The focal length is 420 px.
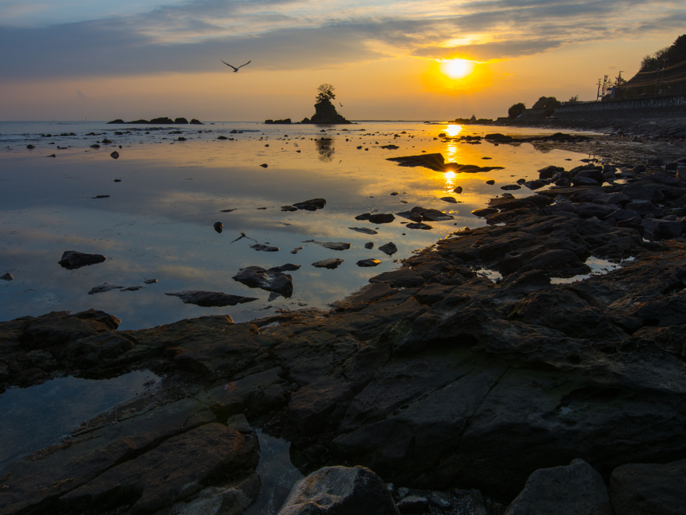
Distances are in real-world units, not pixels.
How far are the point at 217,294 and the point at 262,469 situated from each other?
12.9ft

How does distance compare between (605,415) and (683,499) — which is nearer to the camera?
(683,499)

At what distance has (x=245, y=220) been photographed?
1222 cm

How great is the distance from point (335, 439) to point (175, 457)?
1410mm

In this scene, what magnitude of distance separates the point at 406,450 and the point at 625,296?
11.9 feet

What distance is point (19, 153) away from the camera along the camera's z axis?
32.0 meters

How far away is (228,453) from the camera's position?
3.61 meters

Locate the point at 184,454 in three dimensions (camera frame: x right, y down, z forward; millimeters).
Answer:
(-1380, 1708, 3572)

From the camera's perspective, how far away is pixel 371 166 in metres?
25.1

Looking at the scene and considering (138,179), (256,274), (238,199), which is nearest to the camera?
(256,274)

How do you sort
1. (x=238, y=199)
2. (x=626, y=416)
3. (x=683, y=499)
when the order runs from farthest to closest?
1. (x=238, y=199)
2. (x=626, y=416)
3. (x=683, y=499)

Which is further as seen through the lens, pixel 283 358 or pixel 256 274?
pixel 256 274

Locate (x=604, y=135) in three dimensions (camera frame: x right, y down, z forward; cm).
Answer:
(3321, -1555, 5426)

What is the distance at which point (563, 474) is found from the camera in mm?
3093

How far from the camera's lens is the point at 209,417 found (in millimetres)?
4179

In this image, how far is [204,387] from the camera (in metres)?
4.74

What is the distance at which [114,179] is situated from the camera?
19.2 m

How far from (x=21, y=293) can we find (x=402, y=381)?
275 inches

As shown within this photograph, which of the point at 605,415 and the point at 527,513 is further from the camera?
the point at 605,415

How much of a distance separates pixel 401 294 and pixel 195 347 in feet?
10.6

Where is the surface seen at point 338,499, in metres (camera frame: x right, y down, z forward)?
(-0.03, 1.65, 2.84)

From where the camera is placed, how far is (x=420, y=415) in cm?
378

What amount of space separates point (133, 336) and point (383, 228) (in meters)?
7.39
